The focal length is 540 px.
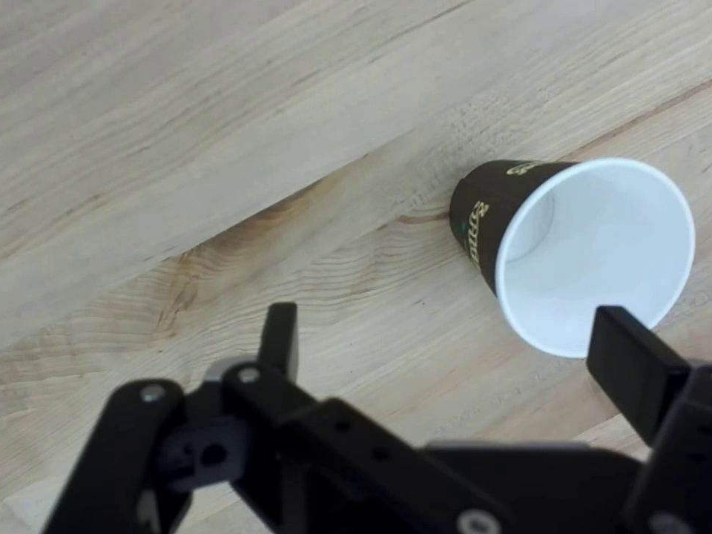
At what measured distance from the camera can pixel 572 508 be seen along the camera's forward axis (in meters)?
0.08

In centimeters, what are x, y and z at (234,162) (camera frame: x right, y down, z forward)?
(-6.8, -5.9, 30.3)

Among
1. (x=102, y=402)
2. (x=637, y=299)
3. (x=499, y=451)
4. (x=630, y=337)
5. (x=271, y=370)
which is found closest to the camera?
(x=499, y=451)

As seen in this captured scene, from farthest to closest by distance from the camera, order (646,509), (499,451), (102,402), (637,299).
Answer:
(102,402), (637,299), (499,451), (646,509)

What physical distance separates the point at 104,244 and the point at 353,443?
264 mm

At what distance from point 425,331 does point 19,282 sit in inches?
9.63

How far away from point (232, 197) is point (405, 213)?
0.10m

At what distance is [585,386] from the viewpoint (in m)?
0.39

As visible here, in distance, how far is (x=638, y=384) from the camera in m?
0.14

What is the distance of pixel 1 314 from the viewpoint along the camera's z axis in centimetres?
31.0

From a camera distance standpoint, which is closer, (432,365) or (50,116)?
(50,116)

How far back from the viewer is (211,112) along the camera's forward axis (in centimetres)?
29.3

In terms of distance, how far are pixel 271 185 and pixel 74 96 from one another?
0.11 meters

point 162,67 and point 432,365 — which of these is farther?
point 432,365

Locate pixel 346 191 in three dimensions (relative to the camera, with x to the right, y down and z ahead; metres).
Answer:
(-0.006, -0.044, 0.319)

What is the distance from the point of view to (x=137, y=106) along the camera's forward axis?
286mm

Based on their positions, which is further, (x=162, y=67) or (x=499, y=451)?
(x=162, y=67)

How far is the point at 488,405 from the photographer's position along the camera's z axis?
38.5cm

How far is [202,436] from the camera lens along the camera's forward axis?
0.364 ft

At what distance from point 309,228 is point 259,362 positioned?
20.7 cm

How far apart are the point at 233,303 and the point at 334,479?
0.839ft

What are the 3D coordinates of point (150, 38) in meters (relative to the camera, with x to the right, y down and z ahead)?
(-0.105, -0.117, 0.277)

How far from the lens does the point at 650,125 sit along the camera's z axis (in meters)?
0.34
